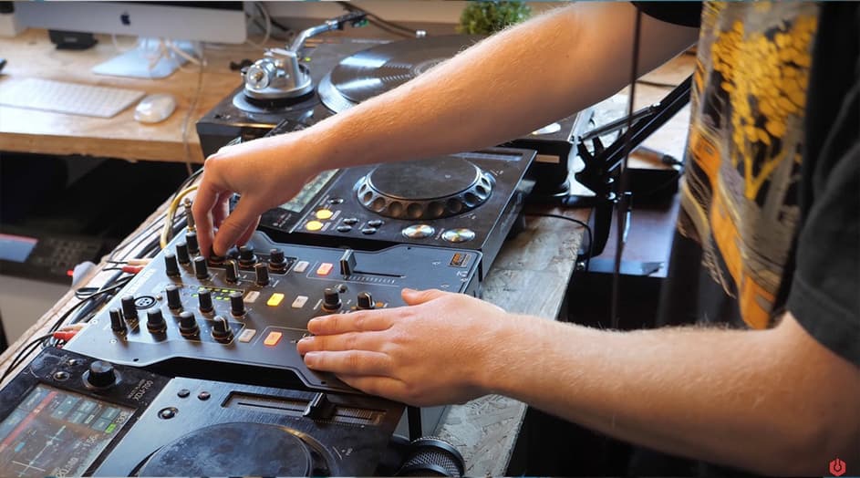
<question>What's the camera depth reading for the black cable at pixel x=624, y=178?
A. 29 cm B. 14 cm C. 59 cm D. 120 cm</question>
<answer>D.</answer>
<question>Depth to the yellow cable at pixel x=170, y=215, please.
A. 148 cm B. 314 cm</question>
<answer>A.</answer>
